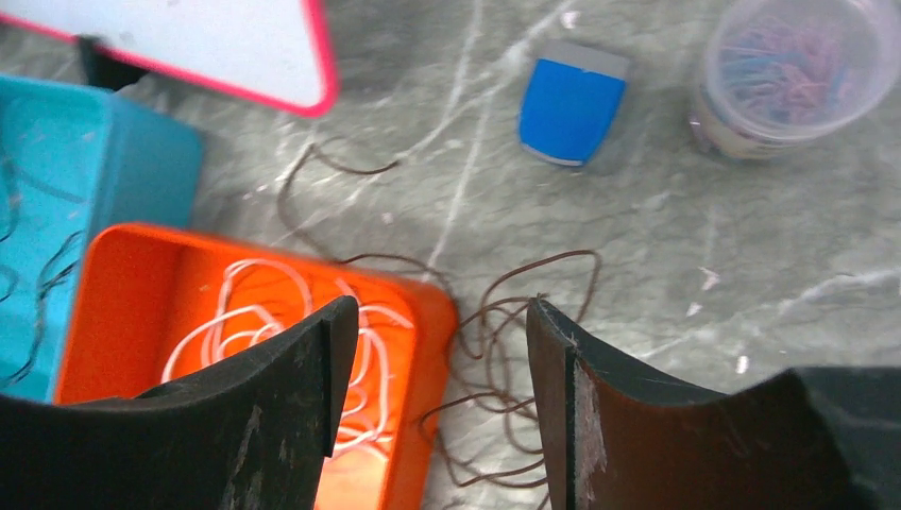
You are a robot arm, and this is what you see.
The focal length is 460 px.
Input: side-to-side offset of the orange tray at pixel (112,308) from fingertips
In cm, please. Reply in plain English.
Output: Roughly 18.2 cm to the left.
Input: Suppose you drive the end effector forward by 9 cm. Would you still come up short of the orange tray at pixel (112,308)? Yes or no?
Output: no
